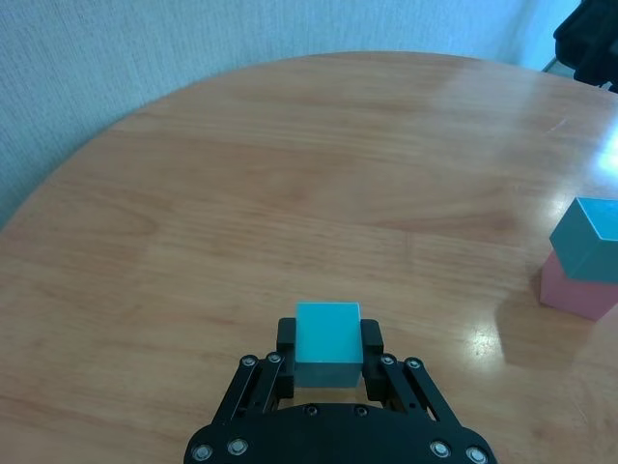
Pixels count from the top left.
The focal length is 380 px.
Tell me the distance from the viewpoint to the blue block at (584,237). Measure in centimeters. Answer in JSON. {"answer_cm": 18.0}
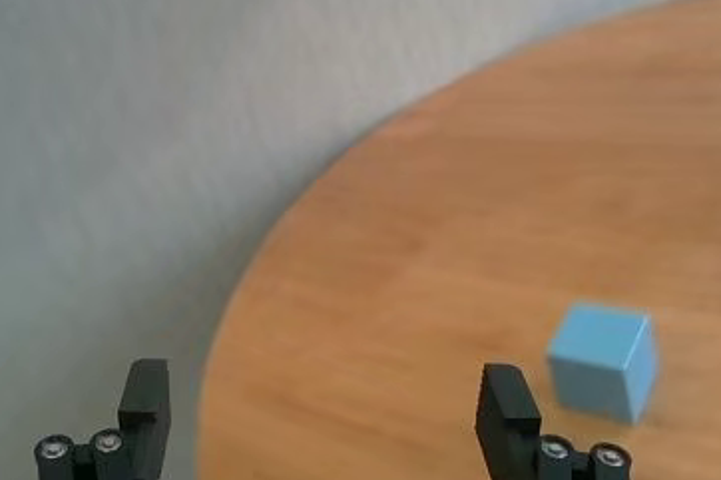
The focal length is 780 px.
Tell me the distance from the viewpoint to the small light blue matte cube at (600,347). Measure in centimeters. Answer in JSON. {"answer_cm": 29.1}
